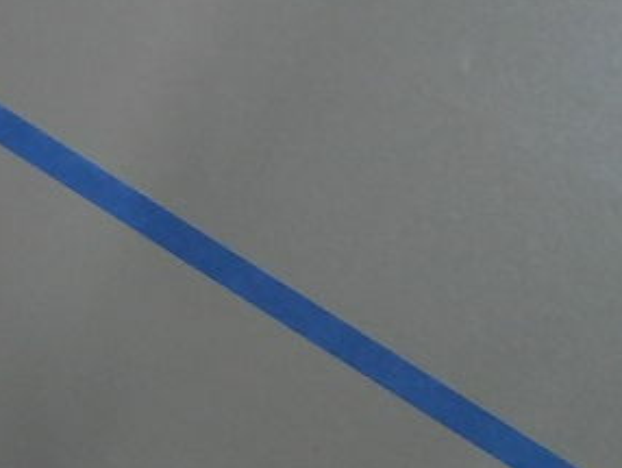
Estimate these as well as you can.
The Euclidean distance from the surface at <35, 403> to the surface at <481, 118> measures 15.5 cm.
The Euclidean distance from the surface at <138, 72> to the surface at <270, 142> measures 4.5 cm.
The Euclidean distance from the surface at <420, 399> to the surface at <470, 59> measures 10.2 cm.
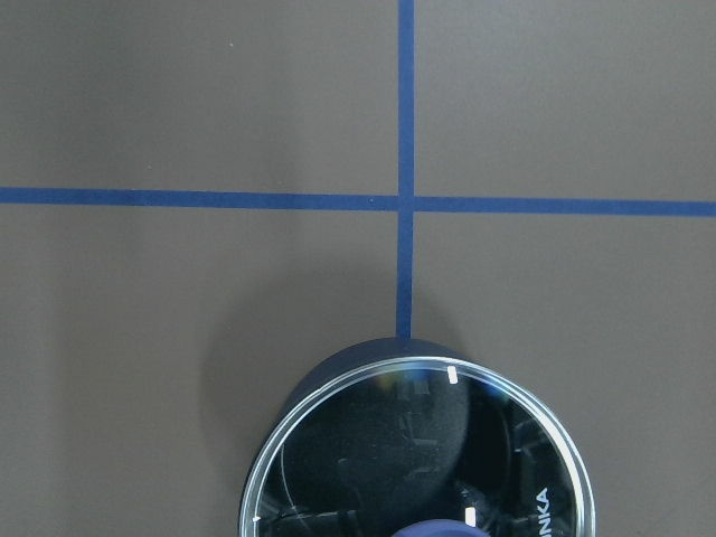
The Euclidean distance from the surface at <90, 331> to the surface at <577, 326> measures 31.5 cm.
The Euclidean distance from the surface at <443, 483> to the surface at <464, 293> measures 12.3 cm.
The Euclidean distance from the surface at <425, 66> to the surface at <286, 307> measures 17.7 cm.
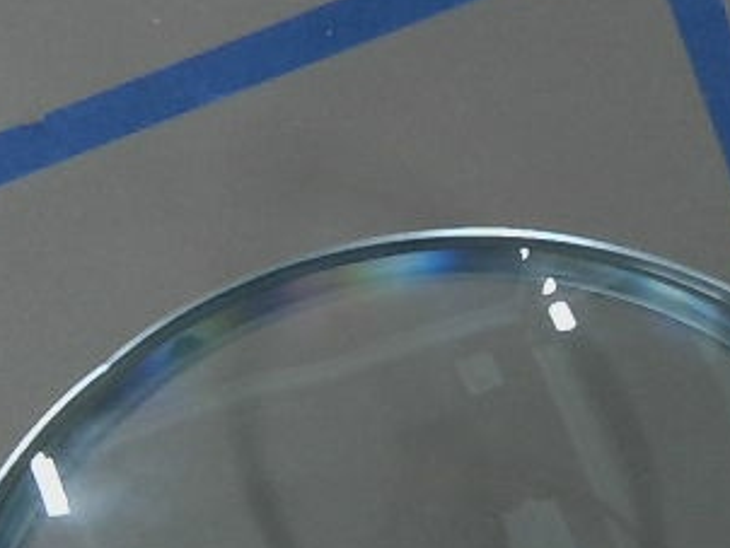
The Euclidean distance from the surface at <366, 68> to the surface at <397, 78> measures 0.7 cm.
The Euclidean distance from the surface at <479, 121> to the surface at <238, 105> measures 5.0 cm.
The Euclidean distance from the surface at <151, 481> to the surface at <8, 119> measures 8.1 cm.
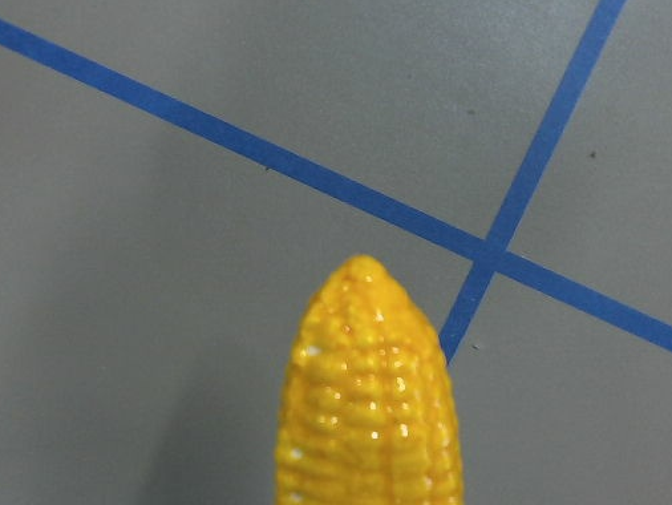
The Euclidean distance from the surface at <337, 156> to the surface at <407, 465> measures 16.6 cm.
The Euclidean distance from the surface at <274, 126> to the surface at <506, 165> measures 10.1 cm.
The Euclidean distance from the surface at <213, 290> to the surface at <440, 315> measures 9.9 cm.
